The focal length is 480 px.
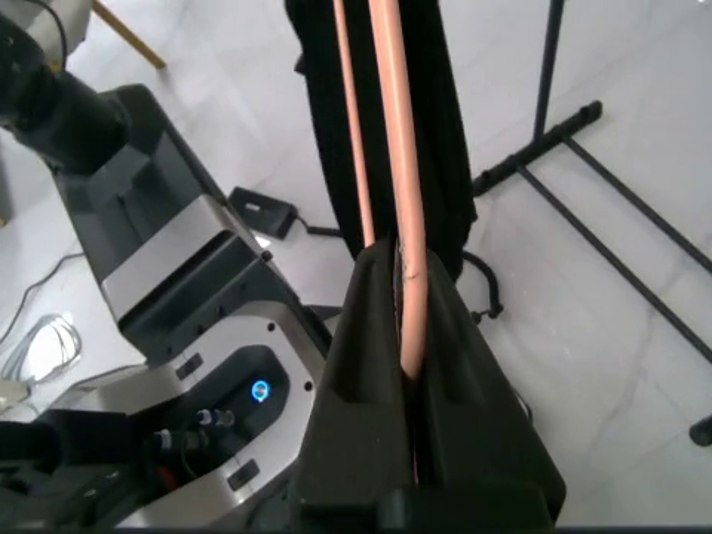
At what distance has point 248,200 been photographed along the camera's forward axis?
1.367 metres

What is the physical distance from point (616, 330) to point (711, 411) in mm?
224

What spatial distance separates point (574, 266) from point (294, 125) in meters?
0.897

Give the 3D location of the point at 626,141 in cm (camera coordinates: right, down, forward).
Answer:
(68.1, -31.6, 119.8)

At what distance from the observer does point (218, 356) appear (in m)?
0.411

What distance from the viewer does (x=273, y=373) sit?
40.0 cm

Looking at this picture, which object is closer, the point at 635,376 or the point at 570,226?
the point at 635,376

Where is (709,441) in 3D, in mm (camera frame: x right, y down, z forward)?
(668, 329, 893)

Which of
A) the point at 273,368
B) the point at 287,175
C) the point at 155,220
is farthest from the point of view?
the point at 287,175

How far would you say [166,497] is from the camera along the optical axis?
350mm

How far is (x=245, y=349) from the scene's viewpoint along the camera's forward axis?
0.406 meters

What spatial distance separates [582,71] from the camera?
51.55 inches

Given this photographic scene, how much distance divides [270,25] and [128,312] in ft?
4.958

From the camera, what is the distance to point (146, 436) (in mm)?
363

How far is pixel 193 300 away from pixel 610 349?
0.912m

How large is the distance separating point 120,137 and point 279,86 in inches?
44.65

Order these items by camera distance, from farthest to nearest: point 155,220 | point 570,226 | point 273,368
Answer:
point 570,226 → point 155,220 → point 273,368

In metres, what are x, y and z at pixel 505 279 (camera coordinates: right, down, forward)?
(0.352, 0.030, 1.134)

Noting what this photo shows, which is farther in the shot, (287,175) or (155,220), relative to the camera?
(287,175)

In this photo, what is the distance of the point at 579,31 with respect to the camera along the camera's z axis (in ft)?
4.472

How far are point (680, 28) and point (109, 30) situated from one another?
6.678ft

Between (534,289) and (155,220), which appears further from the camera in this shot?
(534,289)

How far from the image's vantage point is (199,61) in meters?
1.708
